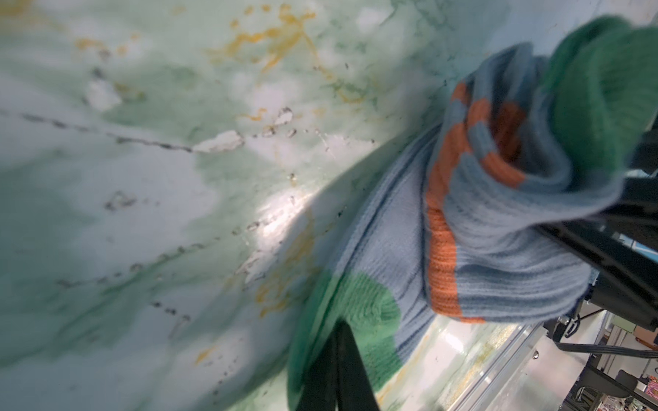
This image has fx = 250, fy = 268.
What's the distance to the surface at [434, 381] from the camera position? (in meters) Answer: 0.173
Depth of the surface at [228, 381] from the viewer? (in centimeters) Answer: 8.4
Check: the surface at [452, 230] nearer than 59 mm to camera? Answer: no
